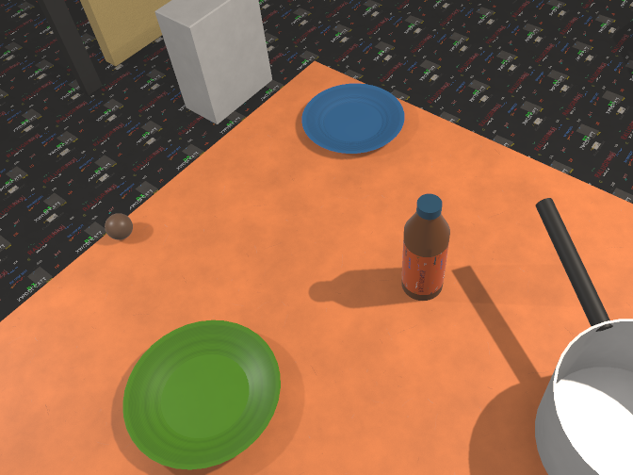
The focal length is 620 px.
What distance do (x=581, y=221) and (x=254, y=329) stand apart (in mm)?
505

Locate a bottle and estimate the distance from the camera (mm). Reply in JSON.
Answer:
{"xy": [425, 250], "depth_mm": 757}

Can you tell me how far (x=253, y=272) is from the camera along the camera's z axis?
2.965 ft

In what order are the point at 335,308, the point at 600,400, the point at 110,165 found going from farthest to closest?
the point at 110,165
the point at 335,308
the point at 600,400

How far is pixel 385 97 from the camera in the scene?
1091 millimetres

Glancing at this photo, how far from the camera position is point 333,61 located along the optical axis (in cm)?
254.8

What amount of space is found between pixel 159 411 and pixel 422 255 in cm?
38.0

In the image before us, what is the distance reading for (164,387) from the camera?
80.3 cm

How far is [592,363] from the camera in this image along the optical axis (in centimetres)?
75.6

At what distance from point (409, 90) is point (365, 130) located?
56.36 inches

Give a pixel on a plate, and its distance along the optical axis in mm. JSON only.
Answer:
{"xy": [352, 118], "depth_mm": 1078}

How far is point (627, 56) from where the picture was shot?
2427 mm

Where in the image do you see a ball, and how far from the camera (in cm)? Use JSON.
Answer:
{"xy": [119, 226], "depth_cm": 93.3}

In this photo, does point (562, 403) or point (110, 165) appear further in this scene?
point (110, 165)

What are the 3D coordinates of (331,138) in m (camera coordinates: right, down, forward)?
(0.025, -0.168, 1.049)

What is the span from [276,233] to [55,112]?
1881 millimetres

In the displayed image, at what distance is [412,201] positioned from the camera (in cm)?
96.0

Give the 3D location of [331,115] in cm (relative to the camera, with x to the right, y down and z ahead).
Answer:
(2.6, -21.4, 108.7)

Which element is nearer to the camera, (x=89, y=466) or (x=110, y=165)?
(x=89, y=466)

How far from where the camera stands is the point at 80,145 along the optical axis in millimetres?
2361
